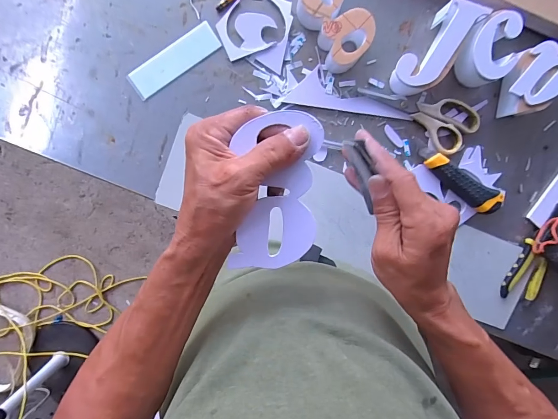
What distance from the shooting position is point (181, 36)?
1.515 ft

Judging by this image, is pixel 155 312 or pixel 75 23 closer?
pixel 155 312

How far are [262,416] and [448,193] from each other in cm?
43.4

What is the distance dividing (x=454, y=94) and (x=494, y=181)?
149 mm

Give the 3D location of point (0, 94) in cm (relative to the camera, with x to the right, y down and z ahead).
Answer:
(-38.4, -15.8, 45.0)

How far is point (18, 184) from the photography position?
3.865 ft

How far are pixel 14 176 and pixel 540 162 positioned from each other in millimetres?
1533

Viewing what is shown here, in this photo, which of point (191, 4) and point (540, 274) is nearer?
point (191, 4)

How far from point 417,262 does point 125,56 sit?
459mm

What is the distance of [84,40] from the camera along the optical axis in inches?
17.82

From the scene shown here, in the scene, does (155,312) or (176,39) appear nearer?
(155,312)

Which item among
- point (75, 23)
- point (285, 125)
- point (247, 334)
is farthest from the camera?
point (75, 23)

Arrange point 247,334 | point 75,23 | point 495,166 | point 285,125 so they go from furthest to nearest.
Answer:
point 495,166 → point 75,23 → point 247,334 → point 285,125

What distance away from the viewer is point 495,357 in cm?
28.7

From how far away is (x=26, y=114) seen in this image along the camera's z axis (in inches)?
17.89

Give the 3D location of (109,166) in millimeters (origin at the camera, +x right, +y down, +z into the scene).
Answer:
(-244, -61, 469)

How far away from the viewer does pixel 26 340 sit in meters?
1.163

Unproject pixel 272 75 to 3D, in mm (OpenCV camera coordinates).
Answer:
(-10, -193, 477)

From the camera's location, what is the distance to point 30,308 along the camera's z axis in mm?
1203

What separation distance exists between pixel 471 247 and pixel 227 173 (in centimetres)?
47.3

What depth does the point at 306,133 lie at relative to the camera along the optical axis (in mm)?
246

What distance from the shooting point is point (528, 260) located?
0.530m

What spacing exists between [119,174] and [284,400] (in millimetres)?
382
